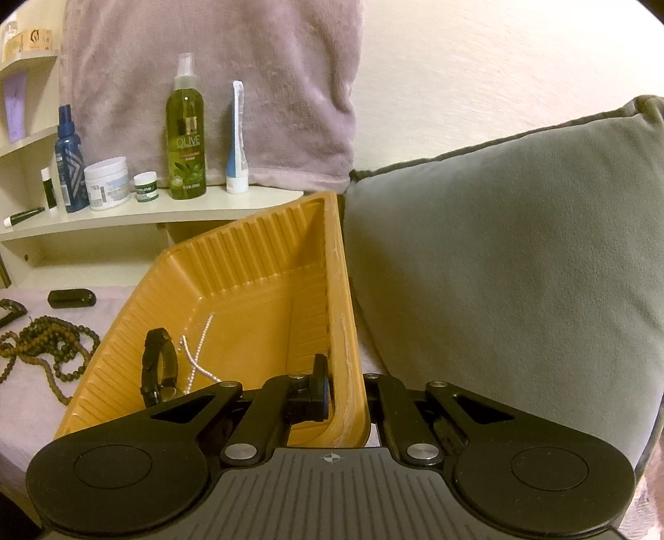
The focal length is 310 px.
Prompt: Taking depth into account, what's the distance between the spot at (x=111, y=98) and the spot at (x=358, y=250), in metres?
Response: 0.372 m

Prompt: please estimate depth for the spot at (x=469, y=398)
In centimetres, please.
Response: 7.6 cm

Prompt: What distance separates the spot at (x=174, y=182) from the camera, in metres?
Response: 0.318 m

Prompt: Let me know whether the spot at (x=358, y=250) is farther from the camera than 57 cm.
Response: no

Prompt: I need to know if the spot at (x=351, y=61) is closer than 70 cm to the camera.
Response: yes

